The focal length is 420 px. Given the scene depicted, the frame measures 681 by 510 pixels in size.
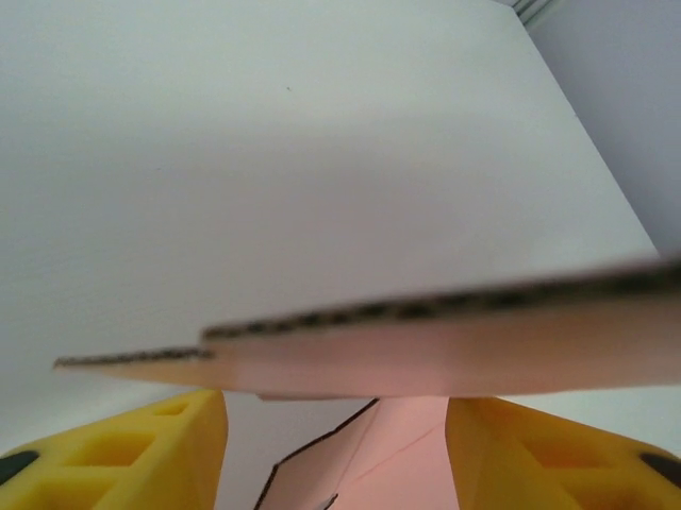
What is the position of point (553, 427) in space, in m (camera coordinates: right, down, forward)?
(0.038, 0.030, 0.072)

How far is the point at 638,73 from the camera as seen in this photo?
1.987 feet

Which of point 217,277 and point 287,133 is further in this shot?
point 287,133

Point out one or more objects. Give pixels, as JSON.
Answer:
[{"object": "paper box", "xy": [426, 351]}]

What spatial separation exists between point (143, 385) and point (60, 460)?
0.12 meters

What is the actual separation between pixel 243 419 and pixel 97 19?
0.746ft

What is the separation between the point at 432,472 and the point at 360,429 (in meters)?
0.05

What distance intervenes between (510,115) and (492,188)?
15.0cm

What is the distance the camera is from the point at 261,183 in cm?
24.8

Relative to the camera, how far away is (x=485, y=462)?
0.07 metres

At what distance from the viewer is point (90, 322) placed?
170mm

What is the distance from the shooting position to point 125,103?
0.22m

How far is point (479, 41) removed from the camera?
535 mm

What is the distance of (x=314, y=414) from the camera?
208 millimetres

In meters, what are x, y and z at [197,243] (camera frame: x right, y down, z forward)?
(-0.070, -0.006, 0.210)

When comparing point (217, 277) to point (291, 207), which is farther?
point (291, 207)

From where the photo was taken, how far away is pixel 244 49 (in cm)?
28.5

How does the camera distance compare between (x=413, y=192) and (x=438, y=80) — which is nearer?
(x=413, y=192)
